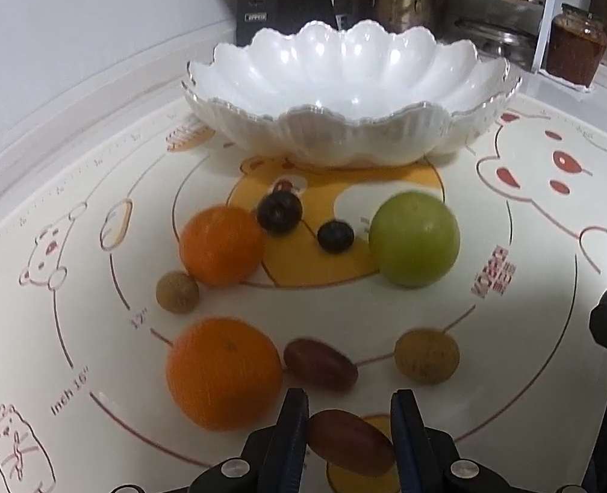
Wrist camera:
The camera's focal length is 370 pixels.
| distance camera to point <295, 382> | 6 inches. |
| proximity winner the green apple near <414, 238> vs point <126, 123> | The green apple near <414, 238>. |
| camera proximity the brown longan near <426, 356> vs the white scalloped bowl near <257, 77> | The brown longan. |
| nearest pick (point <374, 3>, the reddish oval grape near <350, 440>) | The reddish oval grape near <350, 440>. |
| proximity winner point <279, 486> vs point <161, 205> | Point <279, 486>. |
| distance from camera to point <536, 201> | 9 inches. |
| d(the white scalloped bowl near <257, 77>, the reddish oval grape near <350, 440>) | 14 inches. |
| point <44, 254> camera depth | 10 inches. |
